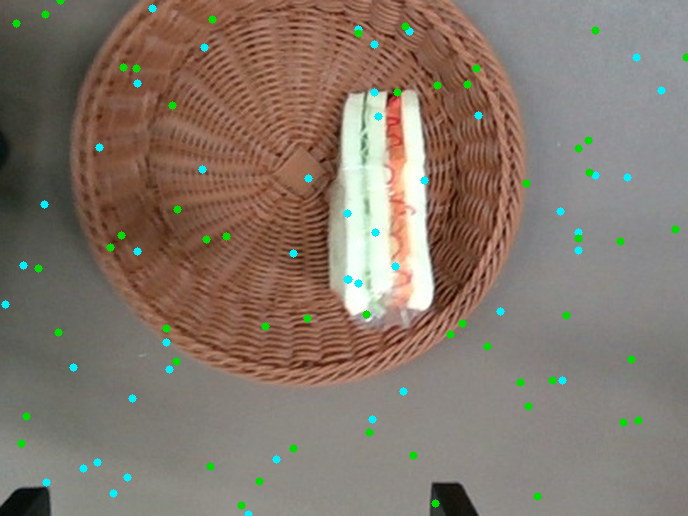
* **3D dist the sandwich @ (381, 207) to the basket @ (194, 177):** 0.151 meters
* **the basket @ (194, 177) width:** 0.290 meters
